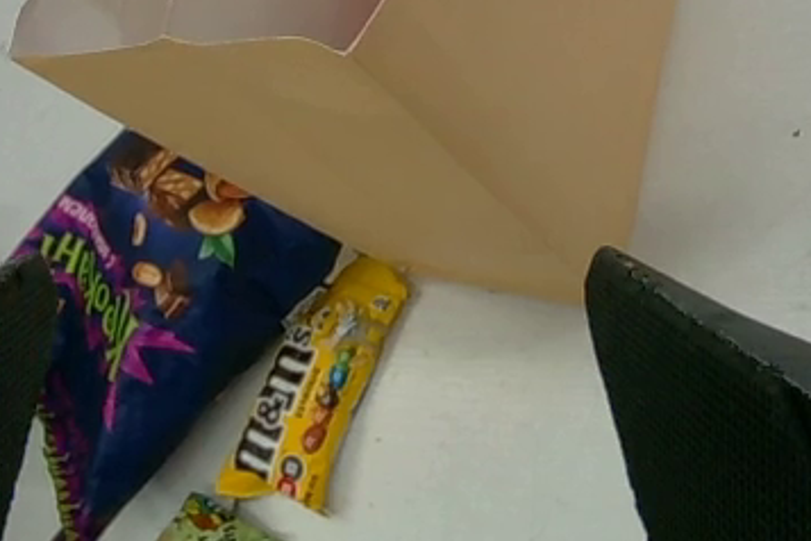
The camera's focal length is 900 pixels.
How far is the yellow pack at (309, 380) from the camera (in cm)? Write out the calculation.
True span: about 4.9 cm
Opposite edges: (271, 366), (358, 400)
Apparent span = sqrt((358 - 271)^2 + (400 - 366)^2) = 93 px
Depth = focal length * true span / apparent span = 900 * 4.9 / 93 = 47.4 cm
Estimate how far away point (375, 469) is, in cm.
43.8
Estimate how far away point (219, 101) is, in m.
0.252
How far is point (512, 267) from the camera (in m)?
0.367
